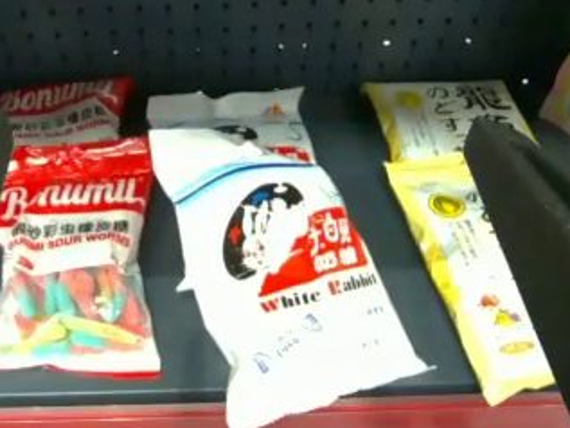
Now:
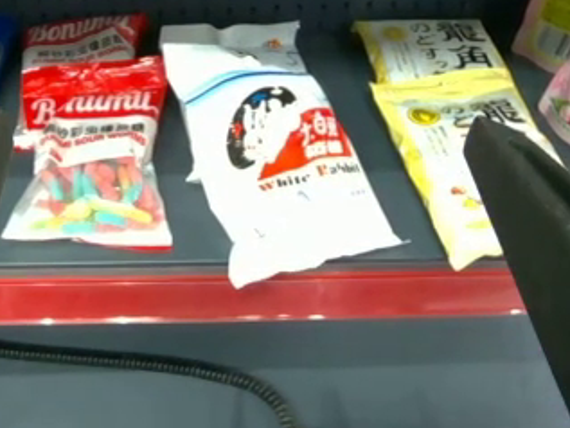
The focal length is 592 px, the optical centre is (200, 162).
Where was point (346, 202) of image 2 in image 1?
[362, 324]
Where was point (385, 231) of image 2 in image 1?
[408, 356]
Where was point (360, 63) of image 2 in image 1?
[372, 135]
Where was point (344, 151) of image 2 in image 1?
[359, 260]
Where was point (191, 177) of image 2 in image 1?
[182, 286]
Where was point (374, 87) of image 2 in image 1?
[389, 166]
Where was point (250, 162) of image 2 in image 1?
[251, 272]
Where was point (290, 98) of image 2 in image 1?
[296, 197]
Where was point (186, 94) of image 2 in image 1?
[176, 192]
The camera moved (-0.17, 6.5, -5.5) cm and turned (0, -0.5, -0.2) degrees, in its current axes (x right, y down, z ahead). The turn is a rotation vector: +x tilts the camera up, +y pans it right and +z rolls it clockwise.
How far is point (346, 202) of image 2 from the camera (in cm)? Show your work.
Same point in image 1: (362, 324)
Lens distortion: small
Without the rotation = (362, 324) rotated by (0, 0.5, 0.2) degrees = (367, 325)
Shift in y = 325 − 202 = 123 px
Pixels from centre = 325 − 162 = 163 px
Depth = (focal length × move down − pixels from centre × move ahead) ÷ shift = (592 × 6.5 − 163 × (-5.5)) ÷ 123 = (3848 − (-896.5)) ÷ 123 = 4744.5 ÷ 123 = 38.6 cm
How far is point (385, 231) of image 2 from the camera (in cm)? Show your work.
Same point in image 1: (408, 356)
Lens distortion: small
Without the rotation = (408, 356) rotated by (0, 0.5, 0.2) degrees = (413, 357)
Shift in y = 357 − 231 = 126 px
Pixels from centre = 357 − 162 = 195 px
Depth = (focal length × move down − pixels from centre × move ahead) ÷ shift = (592 × 6.5 − 195 × (-5.5)) ÷ 126 = (3848 − (-1072.5)) ÷ 126 = 4920.5 ÷ 126 = 39.1 cm
